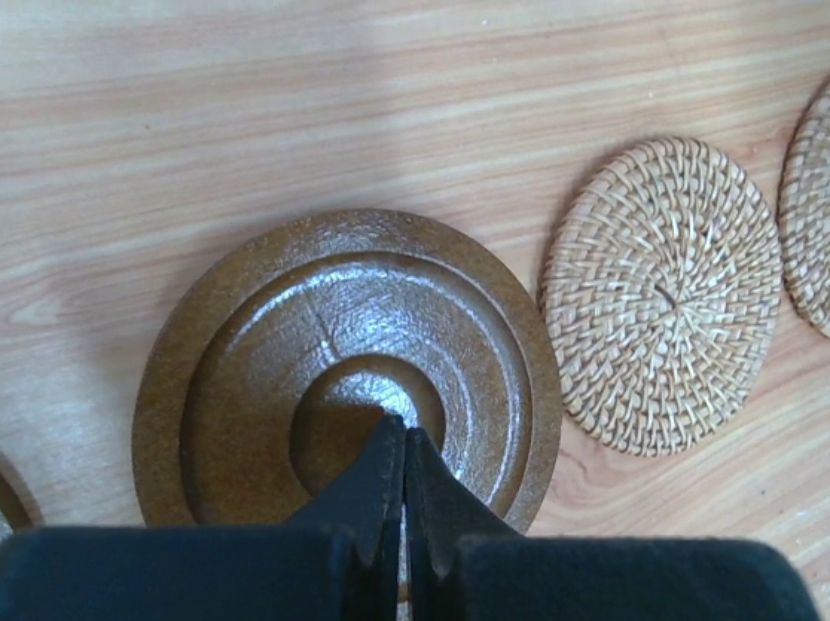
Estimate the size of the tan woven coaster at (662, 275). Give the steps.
Physical span ~ 9.8 cm
Opposite edges: (618, 450), (702, 143)
Span in pixels = sqrt((702 - 618)**2 + (450 - 143)**2) = 318 px
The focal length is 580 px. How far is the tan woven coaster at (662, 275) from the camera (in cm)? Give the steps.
Depth = focal length * physical span / span in pixels = 580 * 9.8 / 318 = 17.9 cm
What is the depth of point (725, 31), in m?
0.18
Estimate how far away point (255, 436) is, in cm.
13.4
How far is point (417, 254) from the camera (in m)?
0.14
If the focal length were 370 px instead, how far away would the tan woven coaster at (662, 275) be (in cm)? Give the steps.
Depth = focal length * physical span / span in pixels = 370 * 9.8 / 318 = 11.4 cm
